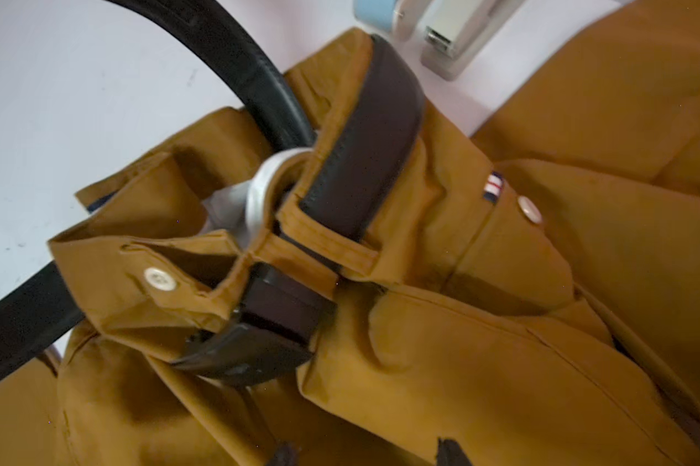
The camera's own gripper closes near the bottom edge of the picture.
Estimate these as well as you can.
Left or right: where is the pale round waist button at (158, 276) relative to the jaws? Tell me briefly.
Left.
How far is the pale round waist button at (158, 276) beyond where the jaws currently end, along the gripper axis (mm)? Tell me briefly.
Roughly 78 mm.
